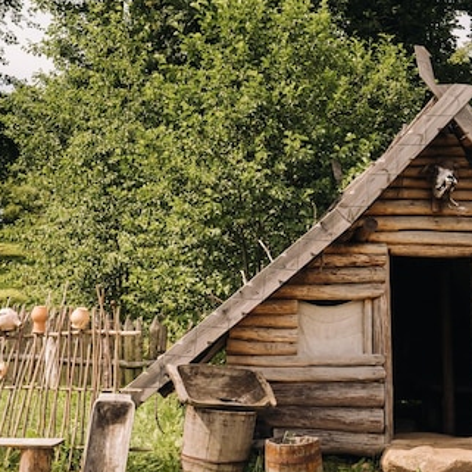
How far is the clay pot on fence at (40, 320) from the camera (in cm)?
868.8
